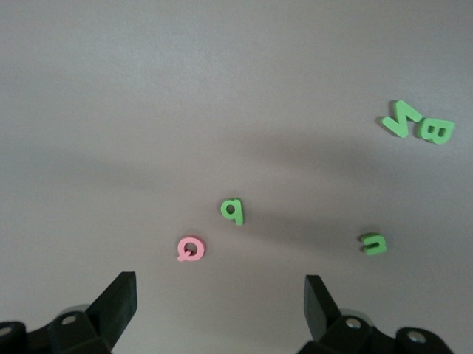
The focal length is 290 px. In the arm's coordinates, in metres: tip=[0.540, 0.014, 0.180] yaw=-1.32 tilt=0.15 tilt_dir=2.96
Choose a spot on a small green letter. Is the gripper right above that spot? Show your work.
Small green letter: pixel (230, 209)
Going straight down, the gripper lands at: (239, 199)
Gap right in the image ~ -0.011 m
Gap up in the image ~ -0.015 m
Image right, in the arm's axes = (cos(yaw), sin(yaw)) = (cos(-1.32), sin(-1.32)) = (0.248, -0.969)
Image up, in the arm's axes = (-sin(yaw), cos(yaw)) = (0.969, 0.248)
Move = gap right * image right + gap up * image up = -0.011 * (0.248, -0.969) + (-0.015) * (0.969, 0.248) = (-0.017, 0.007) m
New position = tip + move = (0.540, 0.014) + (-0.017, 0.007) = (0.523, 0.021) m
Distance to move = sqrt((-0.017)**2 + 0.007**2) = 0.018 m
Lined up (within 0.02 m)? 0.018 < 0.02, so yes
